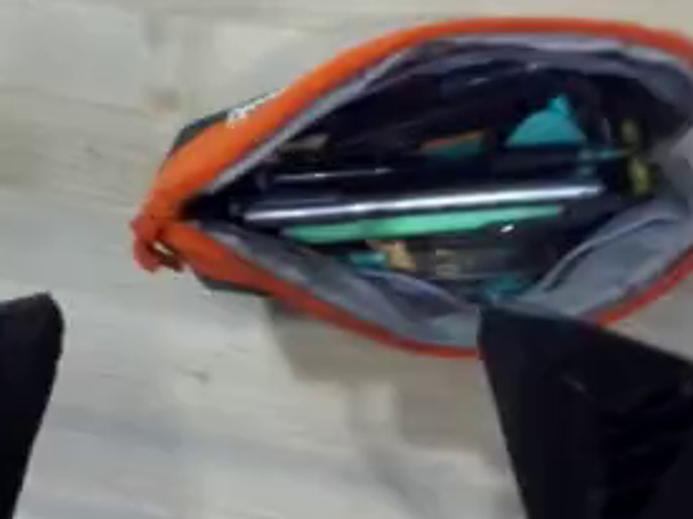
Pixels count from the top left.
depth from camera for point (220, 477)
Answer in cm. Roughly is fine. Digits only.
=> 44
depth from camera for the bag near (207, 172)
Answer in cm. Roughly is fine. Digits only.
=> 34
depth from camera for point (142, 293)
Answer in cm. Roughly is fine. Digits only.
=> 43
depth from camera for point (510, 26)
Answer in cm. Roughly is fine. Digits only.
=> 30
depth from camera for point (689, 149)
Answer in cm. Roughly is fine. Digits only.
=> 40
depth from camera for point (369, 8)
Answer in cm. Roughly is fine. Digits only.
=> 41
